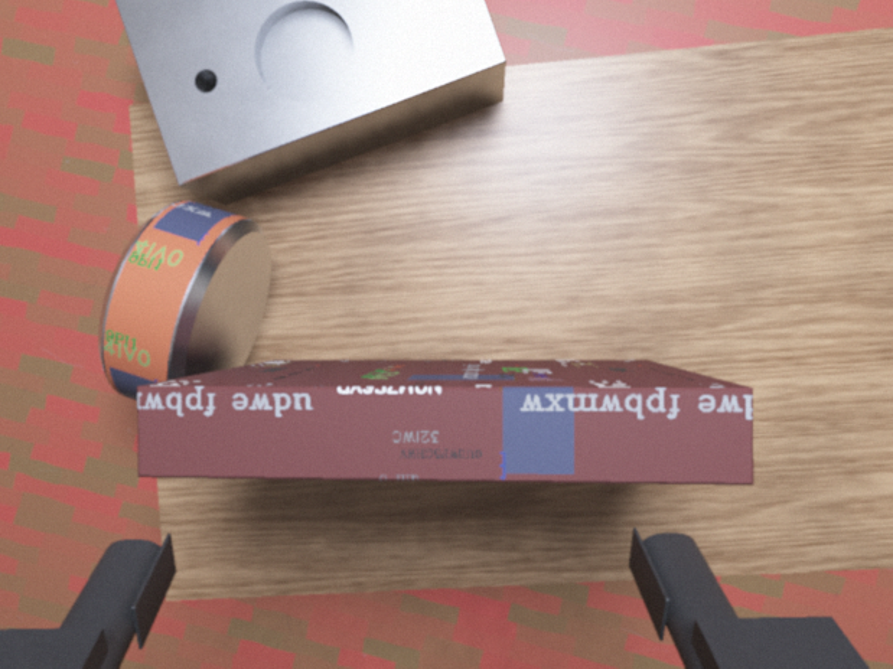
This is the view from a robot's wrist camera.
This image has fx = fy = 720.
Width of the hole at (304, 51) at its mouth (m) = 0.04
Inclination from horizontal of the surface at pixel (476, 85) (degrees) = 90
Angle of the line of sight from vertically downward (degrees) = 4
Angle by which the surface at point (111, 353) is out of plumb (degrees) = 61
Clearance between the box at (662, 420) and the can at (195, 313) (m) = 0.01
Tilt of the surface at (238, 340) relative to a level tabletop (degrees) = 90
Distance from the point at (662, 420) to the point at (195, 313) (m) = 0.16
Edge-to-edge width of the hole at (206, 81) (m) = 0.01
